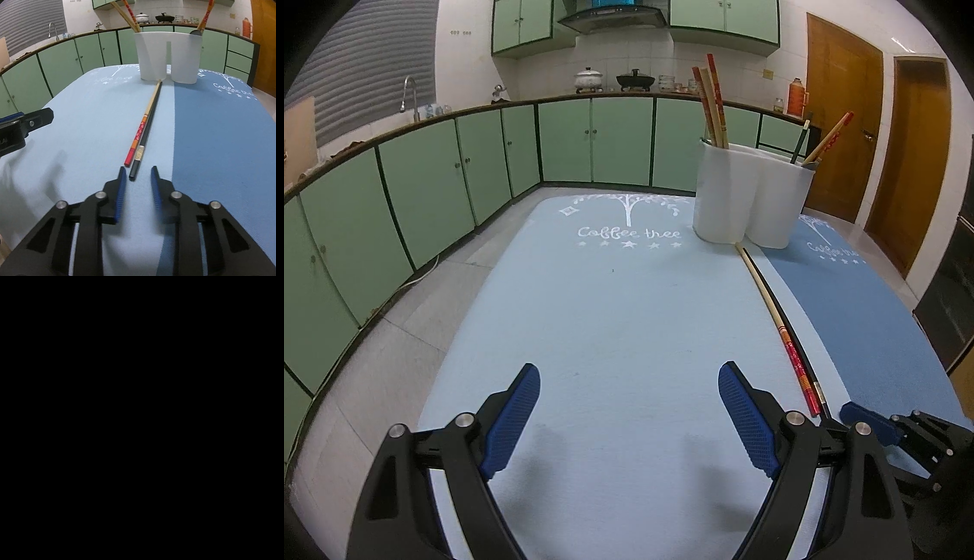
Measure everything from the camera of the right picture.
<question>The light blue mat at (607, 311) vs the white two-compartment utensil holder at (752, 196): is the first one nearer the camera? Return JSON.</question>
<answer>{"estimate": true}</answer>
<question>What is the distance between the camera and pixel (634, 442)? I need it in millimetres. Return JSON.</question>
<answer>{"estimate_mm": 140}</answer>
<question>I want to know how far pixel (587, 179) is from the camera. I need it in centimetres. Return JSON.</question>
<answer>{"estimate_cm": 195.9}</answer>
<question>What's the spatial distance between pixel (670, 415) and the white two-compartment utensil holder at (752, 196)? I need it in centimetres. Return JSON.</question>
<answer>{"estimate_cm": 26.1}</answer>
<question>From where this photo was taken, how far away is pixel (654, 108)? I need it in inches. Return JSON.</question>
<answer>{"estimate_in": 58.1}</answer>
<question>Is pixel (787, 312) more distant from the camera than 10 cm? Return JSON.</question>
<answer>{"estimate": true}</answer>
